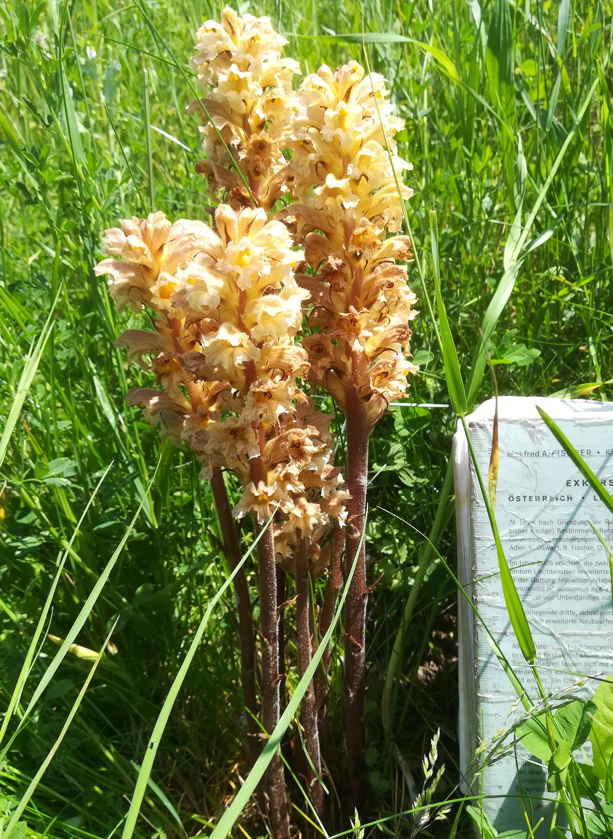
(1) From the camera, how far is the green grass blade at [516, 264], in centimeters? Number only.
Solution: 45.6
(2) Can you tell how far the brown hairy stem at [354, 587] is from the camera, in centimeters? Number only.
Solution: 42.9
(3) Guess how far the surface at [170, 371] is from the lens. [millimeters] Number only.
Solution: 395
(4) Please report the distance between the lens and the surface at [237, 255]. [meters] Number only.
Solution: 0.342
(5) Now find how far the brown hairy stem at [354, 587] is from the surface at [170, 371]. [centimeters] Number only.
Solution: 13.2
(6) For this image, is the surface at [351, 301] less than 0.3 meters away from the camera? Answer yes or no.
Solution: no
